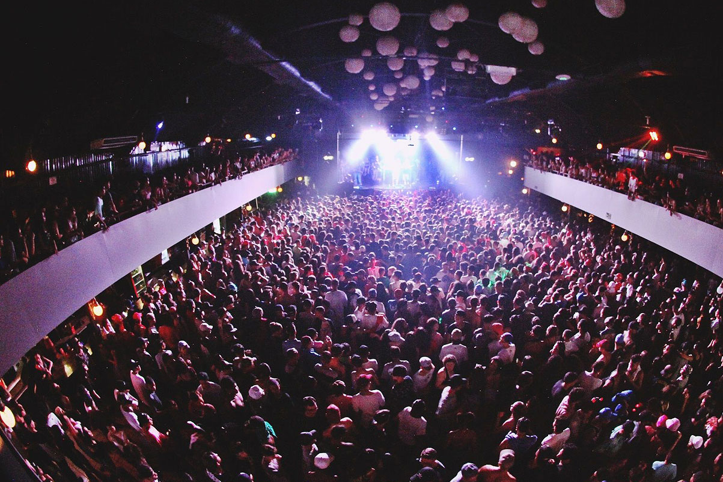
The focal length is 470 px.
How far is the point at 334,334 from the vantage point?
7044 mm

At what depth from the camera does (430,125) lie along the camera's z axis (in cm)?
2331

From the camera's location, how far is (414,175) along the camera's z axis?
29.1 metres

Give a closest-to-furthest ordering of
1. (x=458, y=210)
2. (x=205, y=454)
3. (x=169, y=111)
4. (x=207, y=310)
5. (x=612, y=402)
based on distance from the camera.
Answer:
(x=205, y=454) → (x=612, y=402) → (x=207, y=310) → (x=169, y=111) → (x=458, y=210)

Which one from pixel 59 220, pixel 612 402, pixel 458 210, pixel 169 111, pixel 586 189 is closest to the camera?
pixel 612 402

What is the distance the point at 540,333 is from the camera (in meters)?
6.58

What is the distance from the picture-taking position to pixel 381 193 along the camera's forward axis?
24.5m

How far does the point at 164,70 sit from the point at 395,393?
6058mm

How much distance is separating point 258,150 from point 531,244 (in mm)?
12542

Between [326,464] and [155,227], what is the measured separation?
6663mm

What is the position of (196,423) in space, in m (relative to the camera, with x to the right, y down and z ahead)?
(-1.85, 2.06, 5.38)

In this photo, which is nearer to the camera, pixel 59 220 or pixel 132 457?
pixel 132 457

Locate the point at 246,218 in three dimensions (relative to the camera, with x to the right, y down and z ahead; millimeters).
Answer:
(-4097, -804, 17086)

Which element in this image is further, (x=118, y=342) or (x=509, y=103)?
(x=509, y=103)

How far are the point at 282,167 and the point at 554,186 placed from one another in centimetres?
1126

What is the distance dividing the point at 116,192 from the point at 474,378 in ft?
24.5

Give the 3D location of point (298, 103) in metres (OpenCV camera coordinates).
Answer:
(-2.32, -5.21, 17.91)

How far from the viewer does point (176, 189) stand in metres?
10.7

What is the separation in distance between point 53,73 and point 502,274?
26.9 feet

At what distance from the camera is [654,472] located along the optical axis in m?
4.36

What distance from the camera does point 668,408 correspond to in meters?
5.95

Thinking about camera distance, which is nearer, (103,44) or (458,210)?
(103,44)

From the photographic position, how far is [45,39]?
5.30m
